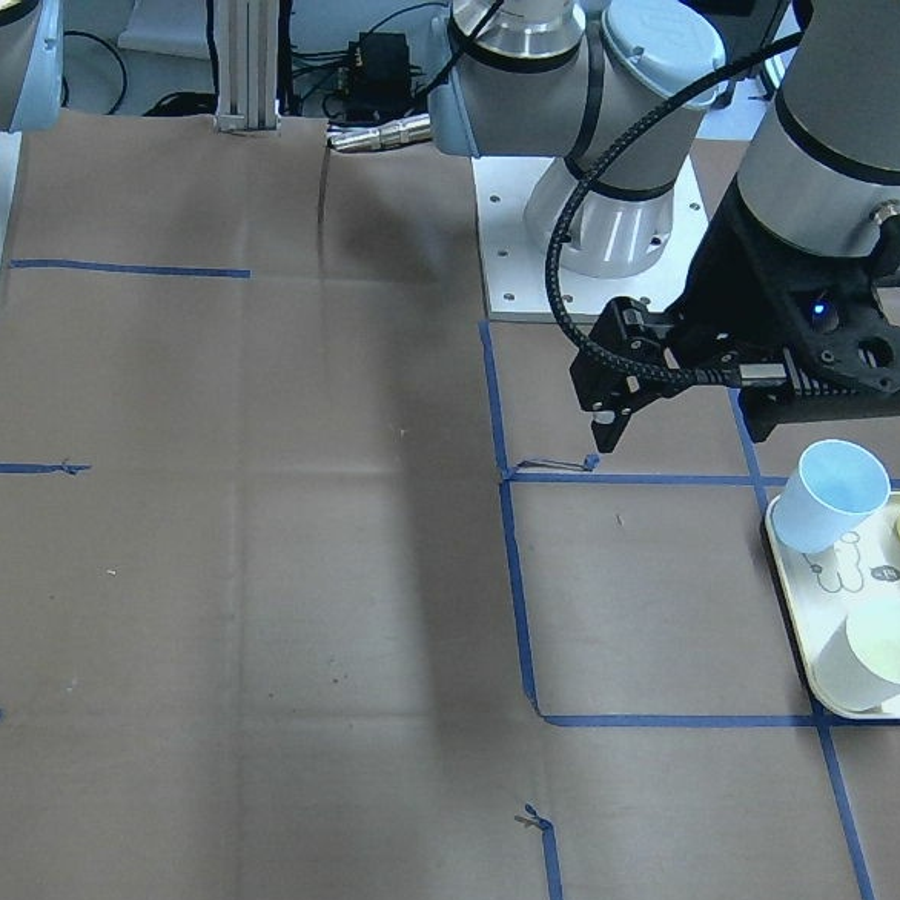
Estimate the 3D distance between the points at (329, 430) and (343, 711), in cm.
28.0
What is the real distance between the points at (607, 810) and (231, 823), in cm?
29.2
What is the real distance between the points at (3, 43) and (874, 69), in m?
0.748
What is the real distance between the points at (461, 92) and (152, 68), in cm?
158.3
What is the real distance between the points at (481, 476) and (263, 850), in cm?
39.5
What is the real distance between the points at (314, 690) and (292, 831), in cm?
12.0
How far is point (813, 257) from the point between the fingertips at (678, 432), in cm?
17.0
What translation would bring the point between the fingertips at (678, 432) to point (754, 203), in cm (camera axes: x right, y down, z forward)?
-2.2, -7.7, -16.5
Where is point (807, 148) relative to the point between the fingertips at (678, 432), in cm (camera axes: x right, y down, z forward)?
-1.5, -8.7, -19.8
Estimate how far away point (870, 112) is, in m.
0.394
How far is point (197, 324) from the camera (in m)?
1.053
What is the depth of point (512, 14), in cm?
87.9
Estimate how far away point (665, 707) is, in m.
0.877
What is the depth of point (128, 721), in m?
0.849
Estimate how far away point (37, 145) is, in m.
1.165
